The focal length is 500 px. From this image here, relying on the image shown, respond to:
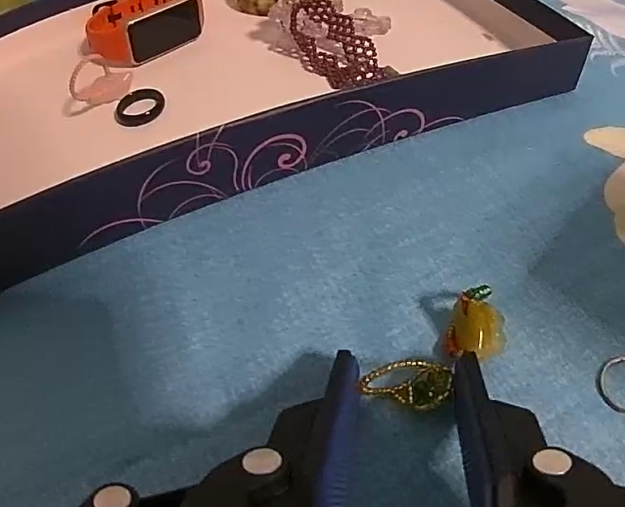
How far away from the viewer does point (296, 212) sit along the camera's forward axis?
0.167m

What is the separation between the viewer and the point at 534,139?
0.189m

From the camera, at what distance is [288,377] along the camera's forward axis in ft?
0.430

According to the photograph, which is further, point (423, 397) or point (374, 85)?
point (374, 85)

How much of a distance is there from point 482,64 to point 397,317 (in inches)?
4.10

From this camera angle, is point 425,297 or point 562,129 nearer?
point 425,297

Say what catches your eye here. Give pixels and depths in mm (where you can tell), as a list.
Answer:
- yellow pendant (475,329): 124 mm
- dark blue tray (236,158): 160 mm
- green stone (420,386): 127 mm
- purple bead bracelet (337,41)
- black ring (139,108)
- orange watch (148,24): 217 mm

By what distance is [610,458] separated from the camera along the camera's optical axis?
109mm

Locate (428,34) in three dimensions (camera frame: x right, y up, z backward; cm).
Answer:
(5.9, 11.8, -24.3)

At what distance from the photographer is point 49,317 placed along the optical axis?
0.475ft

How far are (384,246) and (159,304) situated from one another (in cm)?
7.3

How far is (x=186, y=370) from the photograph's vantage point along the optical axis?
13.3 cm

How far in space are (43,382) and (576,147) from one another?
21.7 centimetres

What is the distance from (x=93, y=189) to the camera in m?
0.142

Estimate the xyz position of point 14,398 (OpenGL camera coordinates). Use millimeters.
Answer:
(-92, -43, -127)

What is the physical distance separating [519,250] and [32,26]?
290 mm

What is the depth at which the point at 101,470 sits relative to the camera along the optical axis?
11.5 centimetres

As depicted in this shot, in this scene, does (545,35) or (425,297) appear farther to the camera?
(545,35)
